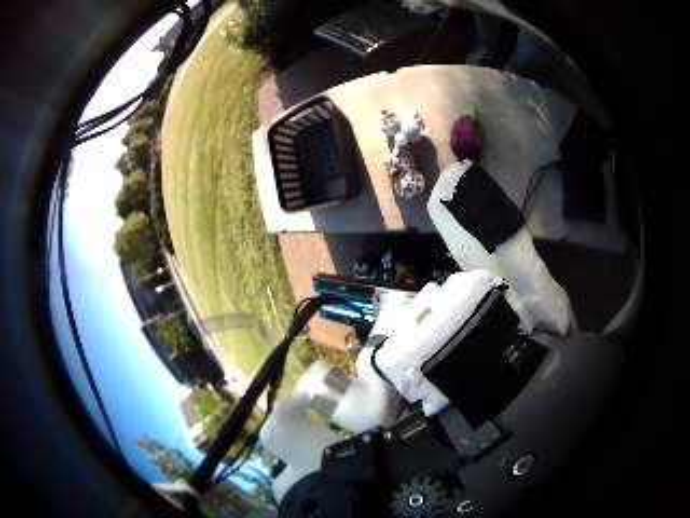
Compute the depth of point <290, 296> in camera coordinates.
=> 6.4 feet.
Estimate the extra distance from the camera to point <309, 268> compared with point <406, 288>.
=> 3.9 feet.
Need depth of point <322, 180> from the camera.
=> 2.0 feet.
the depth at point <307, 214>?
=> 2.4 feet.
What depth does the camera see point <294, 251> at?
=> 5.4 feet.
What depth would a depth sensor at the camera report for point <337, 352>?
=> 6.3 feet.
